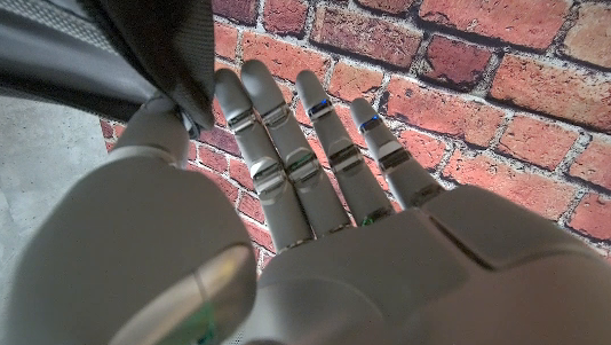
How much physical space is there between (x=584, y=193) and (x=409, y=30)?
0.344 m

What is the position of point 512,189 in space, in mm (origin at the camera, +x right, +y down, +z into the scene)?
(333, 25, 412)

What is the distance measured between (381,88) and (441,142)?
13.0 centimetres

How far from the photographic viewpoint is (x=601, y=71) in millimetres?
338

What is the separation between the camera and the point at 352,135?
1.570 feet

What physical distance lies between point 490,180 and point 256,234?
51.9 centimetres

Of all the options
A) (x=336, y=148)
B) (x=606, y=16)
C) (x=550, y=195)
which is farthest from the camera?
(x=550, y=195)

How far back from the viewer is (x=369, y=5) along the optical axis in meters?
0.403

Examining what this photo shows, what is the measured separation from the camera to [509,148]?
0.396 meters

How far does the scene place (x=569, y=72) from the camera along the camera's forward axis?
34.8 cm

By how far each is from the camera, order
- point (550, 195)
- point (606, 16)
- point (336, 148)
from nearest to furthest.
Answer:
point (336, 148) < point (606, 16) < point (550, 195)

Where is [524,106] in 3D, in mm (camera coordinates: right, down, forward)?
(324, -91, 375)

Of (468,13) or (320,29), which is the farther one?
(320,29)

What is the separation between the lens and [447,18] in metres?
0.374

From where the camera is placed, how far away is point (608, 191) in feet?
1.225

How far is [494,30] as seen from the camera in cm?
36.1

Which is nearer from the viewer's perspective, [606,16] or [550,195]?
[606,16]

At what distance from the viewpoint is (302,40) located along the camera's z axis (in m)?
0.457

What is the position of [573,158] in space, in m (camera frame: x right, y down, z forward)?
(0.393, -0.019, 0.374)

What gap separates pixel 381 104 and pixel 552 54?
9.07 inches

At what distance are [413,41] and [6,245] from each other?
4.032 feet

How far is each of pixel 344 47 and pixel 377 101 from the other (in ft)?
0.332
